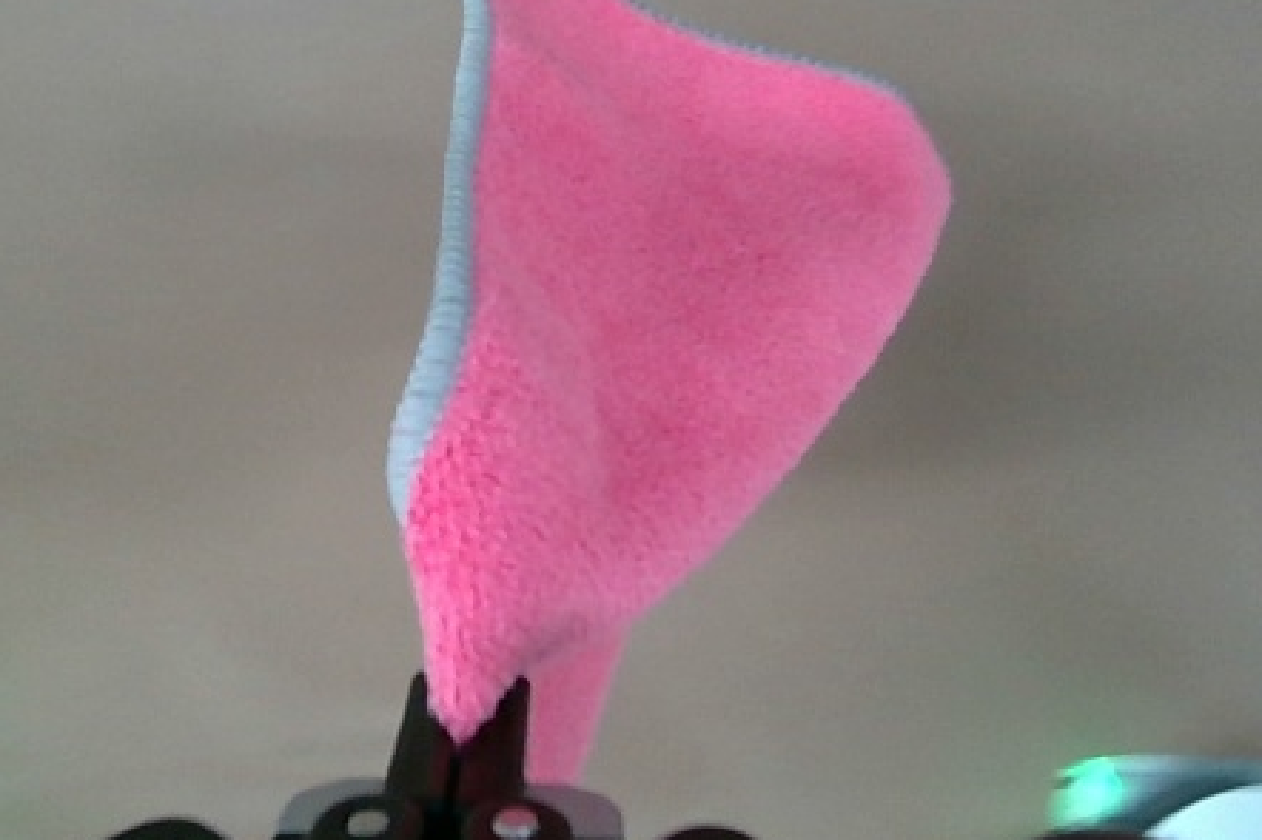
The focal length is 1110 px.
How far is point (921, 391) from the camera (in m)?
0.59
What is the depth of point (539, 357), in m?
0.16
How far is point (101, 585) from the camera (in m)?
0.69
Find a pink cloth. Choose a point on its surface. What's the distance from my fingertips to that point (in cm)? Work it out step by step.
Where the fingertips would meet: at (475, 738), depth: about 16.4 cm
Pink cloth: at (690, 220), depth: about 16.8 cm
Forward = object depth - fingertip depth = 16.8 - 16.4 = 0.4 cm
Right of the fingertips: about 3.2 cm
Down from the fingertips: about -7.8 cm
Total distance = sqrt(forward^2 + right^2 + down^2) = sqrt(0.4^2 + 3.2^2 + (-7.8)^2) = 8.4 cm
